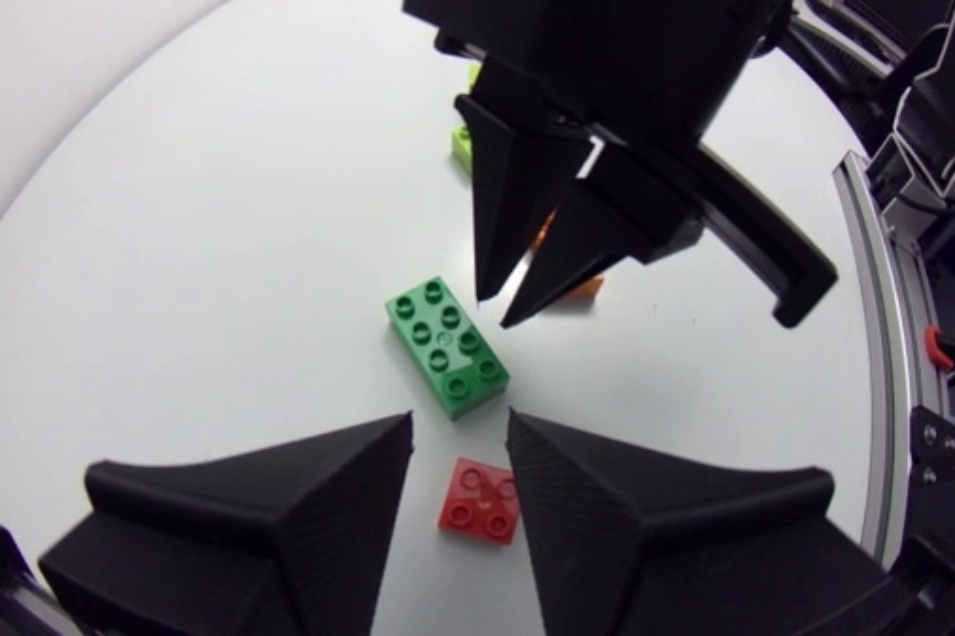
Input: Looking at the picture, what's the actual width of the green brick @ 466,375?
Output: I'd say 31 mm.
Input: how long is the green brick @ 466,375 actually, not in the image
Output: Best guess, 64 mm.
